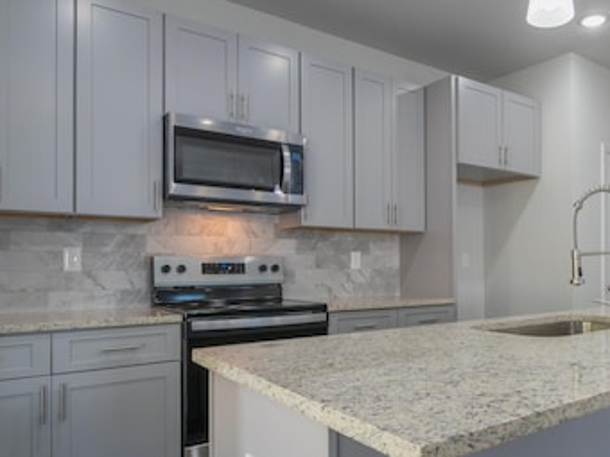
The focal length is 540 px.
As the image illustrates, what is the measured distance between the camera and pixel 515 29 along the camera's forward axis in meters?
3.42

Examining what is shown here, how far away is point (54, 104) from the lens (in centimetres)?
269

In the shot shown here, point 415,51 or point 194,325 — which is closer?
point 194,325

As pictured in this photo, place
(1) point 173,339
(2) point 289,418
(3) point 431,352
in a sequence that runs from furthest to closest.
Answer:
(1) point 173,339 > (3) point 431,352 > (2) point 289,418

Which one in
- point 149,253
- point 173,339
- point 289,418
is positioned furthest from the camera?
point 149,253

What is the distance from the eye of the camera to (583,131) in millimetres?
3709

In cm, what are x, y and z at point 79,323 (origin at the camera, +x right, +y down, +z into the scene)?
(-89, 40, 241)

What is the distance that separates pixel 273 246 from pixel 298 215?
12.7 inches

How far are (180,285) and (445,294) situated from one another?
1.66 m

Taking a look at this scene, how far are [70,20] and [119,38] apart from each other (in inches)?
7.8

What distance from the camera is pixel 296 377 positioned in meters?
1.07

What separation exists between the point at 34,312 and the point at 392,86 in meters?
2.41

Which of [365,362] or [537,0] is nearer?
[365,362]

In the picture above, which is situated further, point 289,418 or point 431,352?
point 431,352

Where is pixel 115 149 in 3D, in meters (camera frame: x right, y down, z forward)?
(-0.86, -0.36, 2.80)

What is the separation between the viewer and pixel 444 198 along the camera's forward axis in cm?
356

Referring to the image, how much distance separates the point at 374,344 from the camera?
4.87ft

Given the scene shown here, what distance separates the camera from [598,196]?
3.77m

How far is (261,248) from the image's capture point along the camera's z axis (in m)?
3.46

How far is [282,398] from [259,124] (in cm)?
235

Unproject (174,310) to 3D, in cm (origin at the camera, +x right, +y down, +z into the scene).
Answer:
(-60, 40, 274)

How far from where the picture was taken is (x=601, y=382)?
91 centimetres

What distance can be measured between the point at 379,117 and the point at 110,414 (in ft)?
7.54
